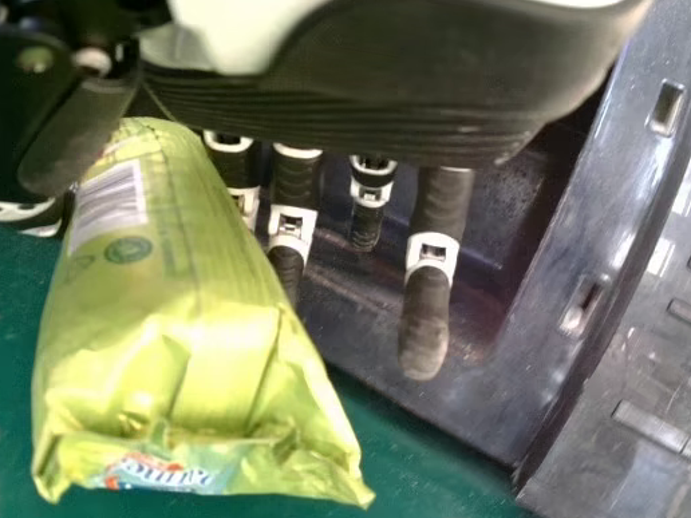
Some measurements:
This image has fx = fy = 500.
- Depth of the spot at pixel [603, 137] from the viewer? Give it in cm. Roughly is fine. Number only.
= 19
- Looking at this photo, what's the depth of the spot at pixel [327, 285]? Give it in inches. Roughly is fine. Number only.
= 9
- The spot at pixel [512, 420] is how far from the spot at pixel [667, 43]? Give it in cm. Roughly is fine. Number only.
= 18
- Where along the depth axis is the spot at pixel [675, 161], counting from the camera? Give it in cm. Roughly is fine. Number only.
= 17
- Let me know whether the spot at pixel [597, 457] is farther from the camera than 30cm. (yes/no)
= No
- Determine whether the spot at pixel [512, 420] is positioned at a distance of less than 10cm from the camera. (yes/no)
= No
